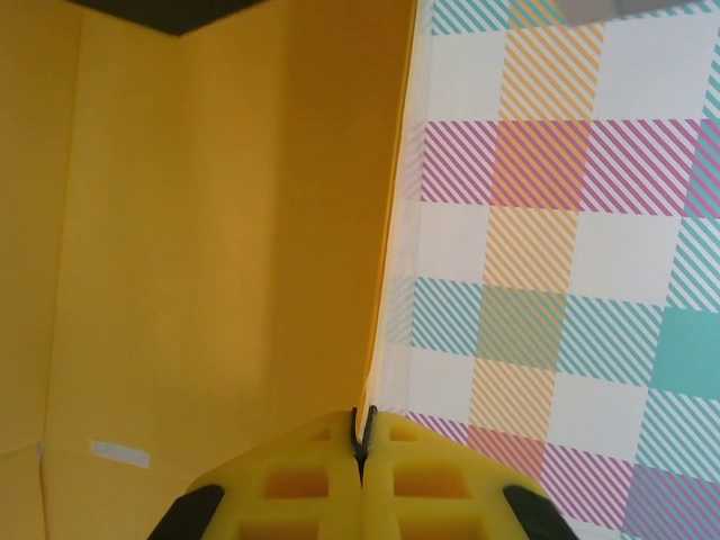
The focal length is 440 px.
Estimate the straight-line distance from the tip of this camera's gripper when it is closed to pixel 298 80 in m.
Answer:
0.12

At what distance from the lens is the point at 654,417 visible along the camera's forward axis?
0.46 metres

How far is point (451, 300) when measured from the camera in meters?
0.51

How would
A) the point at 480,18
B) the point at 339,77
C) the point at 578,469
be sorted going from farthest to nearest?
the point at 578,469
the point at 480,18
the point at 339,77

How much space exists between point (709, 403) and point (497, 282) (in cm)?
23.4

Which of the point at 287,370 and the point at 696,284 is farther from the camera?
the point at 696,284

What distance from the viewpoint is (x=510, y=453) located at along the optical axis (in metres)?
0.52

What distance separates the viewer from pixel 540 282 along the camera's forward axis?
1.552ft

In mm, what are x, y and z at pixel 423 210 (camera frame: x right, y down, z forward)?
(79, -69, 505)

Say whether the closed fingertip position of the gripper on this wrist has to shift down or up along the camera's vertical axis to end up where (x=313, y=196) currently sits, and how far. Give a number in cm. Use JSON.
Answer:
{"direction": "up", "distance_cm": 6.2}

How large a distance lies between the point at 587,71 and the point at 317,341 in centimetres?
41.2

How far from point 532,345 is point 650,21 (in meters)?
0.33

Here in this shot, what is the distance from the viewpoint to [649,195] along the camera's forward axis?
420 millimetres

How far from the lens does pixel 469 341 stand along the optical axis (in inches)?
20.25

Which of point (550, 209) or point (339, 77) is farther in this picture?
point (550, 209)

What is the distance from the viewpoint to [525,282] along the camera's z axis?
0.48 metres

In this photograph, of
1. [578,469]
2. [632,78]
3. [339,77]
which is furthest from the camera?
[578,469]

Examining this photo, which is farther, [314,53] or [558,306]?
[558,306]

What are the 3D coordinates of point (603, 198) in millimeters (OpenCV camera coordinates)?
(247, -73, 436)

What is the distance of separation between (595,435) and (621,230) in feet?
0.75

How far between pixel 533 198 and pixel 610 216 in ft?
0.24

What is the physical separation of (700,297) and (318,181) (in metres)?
0.44

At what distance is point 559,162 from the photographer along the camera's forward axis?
0.44 m

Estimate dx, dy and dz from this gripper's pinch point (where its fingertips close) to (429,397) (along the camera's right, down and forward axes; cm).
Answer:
(9.1, 12.1, 45.4)

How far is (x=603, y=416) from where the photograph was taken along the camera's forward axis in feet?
1.56

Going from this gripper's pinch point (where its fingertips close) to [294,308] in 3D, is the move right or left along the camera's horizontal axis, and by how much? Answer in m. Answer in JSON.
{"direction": "left", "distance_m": 0.024}

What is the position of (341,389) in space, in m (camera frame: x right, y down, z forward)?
(-0.005, 0.044, 0.164)
